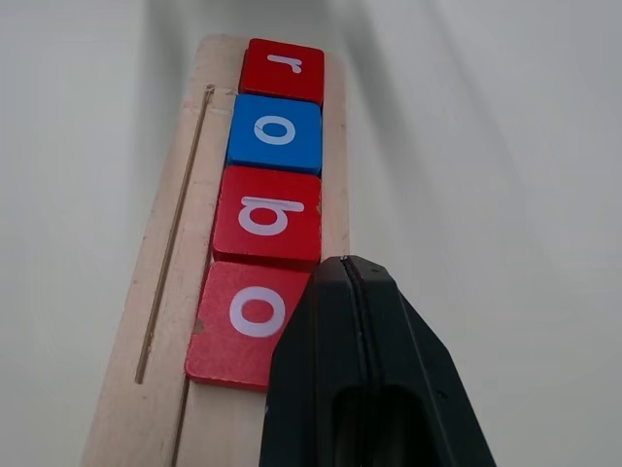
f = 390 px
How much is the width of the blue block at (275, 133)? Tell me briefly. Somewhere near 3 cm.
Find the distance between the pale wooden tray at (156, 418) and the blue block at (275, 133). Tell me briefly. Around 9 cm, point to point.
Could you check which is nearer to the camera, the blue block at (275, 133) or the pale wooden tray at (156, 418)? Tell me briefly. The pale wooden tray, it seems.
